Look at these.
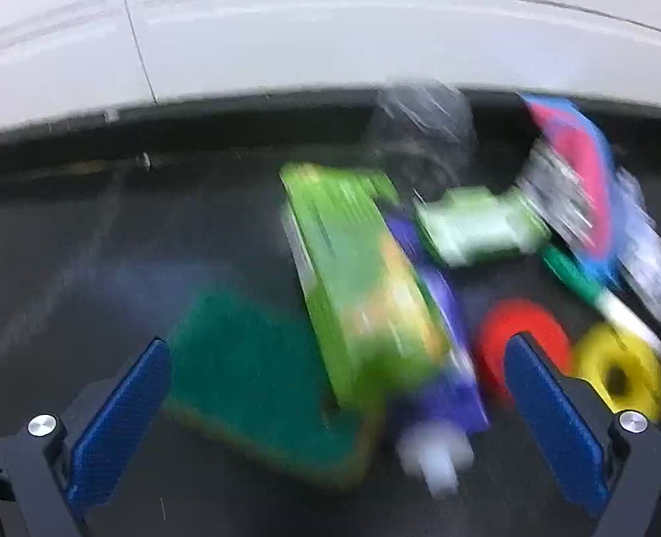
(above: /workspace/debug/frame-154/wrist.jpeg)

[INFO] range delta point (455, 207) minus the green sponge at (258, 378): 5.5 centimeters.
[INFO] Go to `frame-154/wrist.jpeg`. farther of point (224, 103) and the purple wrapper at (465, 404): Point (224, 103).
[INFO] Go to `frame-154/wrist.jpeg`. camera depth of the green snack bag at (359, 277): 16.2 centimeters.
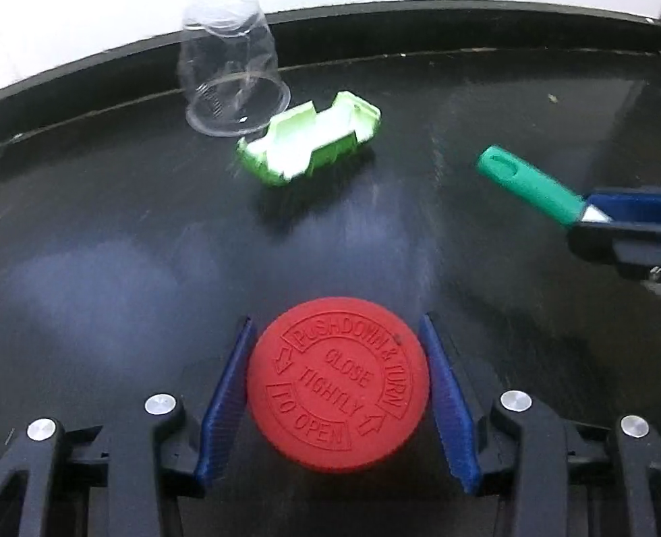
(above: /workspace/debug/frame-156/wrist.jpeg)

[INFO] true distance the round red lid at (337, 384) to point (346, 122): 15.6 centimeters.
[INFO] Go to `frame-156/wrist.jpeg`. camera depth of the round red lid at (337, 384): 10.5 centimeters.
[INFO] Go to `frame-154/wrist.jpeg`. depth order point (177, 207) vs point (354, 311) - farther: Point (177, 207).
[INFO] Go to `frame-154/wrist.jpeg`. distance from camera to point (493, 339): 19.0 centimeters.
